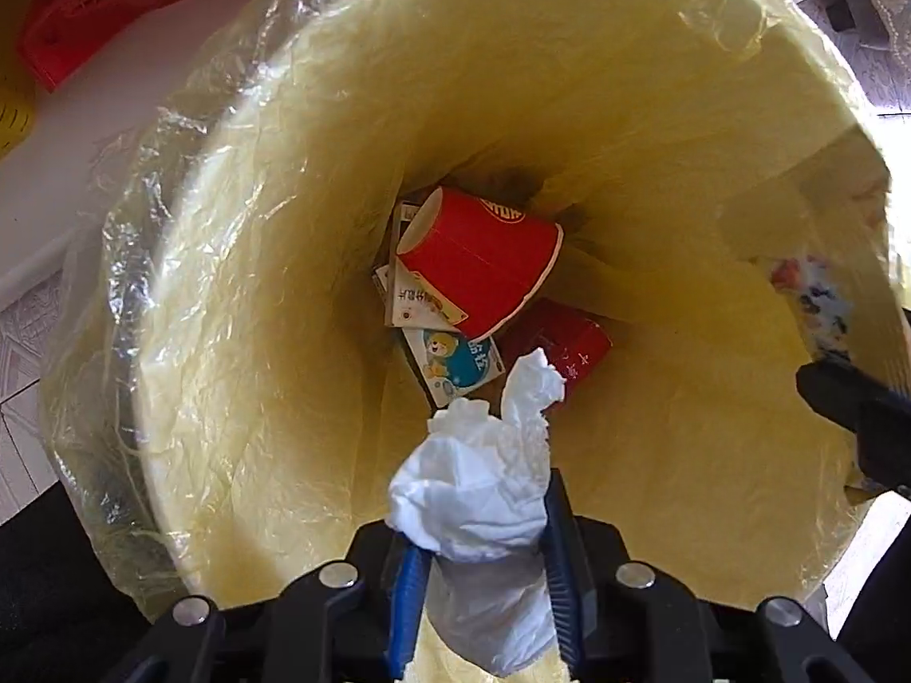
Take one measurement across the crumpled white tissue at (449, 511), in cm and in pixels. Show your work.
Physical span ≈ 3.2 cm
Opposite edges: (390, 510), (546, 514)
Span in the image = √((546 - 390)² + (514 - 510)²) = 156 px
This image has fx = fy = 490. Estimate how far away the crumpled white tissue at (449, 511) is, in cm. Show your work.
Distance = focal length · physical span / span in the image = 490 · 3.2 / 156 = 10.1 cm
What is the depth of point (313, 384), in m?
0.212
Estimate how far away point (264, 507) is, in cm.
14.2
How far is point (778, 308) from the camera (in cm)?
18.1
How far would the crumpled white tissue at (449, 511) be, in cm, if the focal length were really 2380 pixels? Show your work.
Distance = focal length · physical span / span in the image = 2380 · 3.2 / 156 = 48.8 cm
